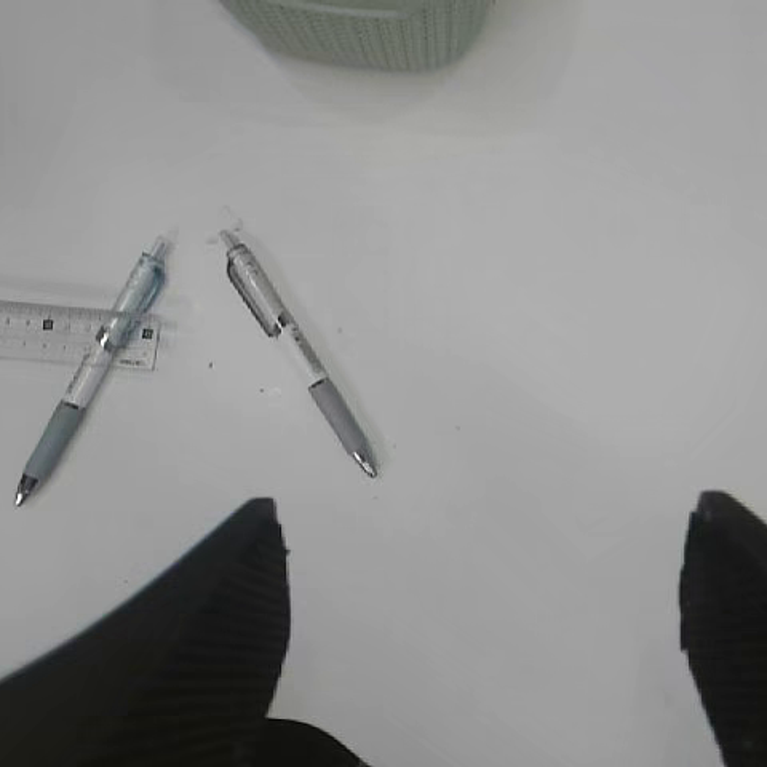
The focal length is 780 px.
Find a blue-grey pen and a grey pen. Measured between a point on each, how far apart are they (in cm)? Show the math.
Blue-grey pen: pixel (146, 280), depth ≈ 40.5 cm
Grey pen: pixel (246, 272), depth ≈ 40.5 cm
Gap in the image plane ≈ 5.2 cm
Depth gap = 40.5 − 40.5 = 0.0 cm
Total distance = √(gap in the image plane² + depth gap²) = √(5.2² + 0.0²) = 5.2 cm
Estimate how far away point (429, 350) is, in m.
0.409
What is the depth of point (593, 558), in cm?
39.5
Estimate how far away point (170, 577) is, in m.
0.094
